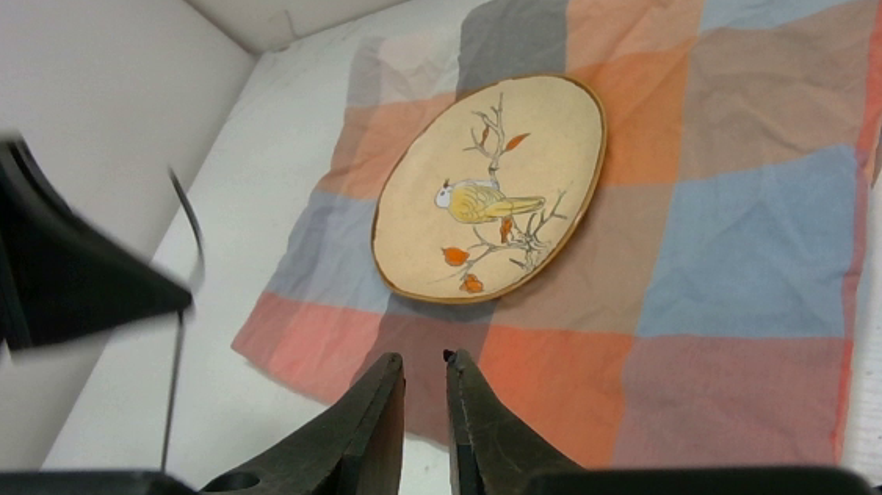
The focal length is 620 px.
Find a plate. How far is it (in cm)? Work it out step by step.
Pixel: (486, 195)
Opposite edges: (416, 298), (567, 79)
Apparent size = sqrt((567 - 416)^2 + (298 - 79)^2) = 266 px
Real size ≈ 19.3 cm
Depth = focal length * real size / apparent size = 620 * 19.3 / 266 = 45.0 cm
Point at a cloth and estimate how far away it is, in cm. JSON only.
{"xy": [685, 334], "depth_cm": 31.5}
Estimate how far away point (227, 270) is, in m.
0.67
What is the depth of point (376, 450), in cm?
9.4
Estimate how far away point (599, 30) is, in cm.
44.4
